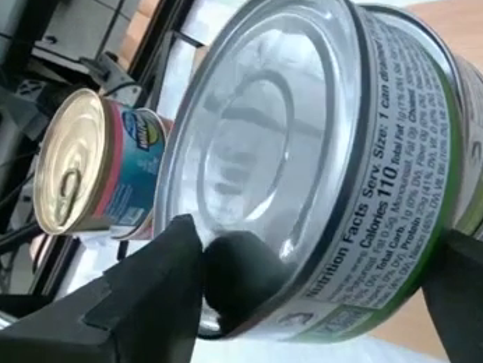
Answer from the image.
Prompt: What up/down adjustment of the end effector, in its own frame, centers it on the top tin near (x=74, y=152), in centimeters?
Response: down: 3.5 cm

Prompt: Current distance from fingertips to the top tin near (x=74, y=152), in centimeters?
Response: 20.4 cm

